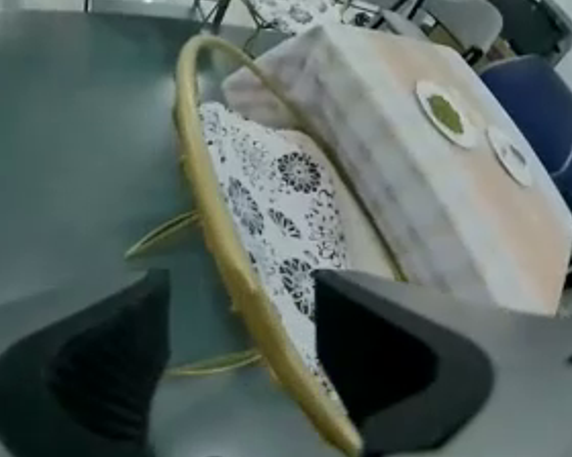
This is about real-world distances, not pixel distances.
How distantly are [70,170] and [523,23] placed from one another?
91.66 inches

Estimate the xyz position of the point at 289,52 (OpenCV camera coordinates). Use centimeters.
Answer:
(1.1, -31.2, 48.8)

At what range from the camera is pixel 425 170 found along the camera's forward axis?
0.403 meters

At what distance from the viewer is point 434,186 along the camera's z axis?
39.7 cm

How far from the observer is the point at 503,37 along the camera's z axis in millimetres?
1435

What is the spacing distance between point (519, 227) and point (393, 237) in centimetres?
25.1

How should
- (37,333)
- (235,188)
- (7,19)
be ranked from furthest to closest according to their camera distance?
(7,19), (235,188), (37,333)

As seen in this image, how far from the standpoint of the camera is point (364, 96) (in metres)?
0.423

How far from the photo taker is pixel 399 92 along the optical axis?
1.509 ft

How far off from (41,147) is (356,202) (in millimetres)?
845

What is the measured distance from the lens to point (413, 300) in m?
0.090

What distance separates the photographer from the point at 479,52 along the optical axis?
44.48 inches

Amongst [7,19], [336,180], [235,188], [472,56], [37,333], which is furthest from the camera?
[472,56]

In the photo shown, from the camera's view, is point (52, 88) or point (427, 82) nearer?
point (427, 82)

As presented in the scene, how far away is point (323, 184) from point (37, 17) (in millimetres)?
1254

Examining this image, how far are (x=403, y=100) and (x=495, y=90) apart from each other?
2.459 ft

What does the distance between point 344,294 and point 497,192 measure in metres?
0.537

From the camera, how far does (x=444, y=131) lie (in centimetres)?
47.6

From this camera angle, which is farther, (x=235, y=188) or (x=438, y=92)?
(x=438, y=92)

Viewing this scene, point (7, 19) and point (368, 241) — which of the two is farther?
point (7, 19)

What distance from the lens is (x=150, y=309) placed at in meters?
0.102

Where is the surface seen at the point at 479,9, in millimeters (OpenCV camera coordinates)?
(1063, -1042, 1206)

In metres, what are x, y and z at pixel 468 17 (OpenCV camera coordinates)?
(1.008, -1.012, 1.243)
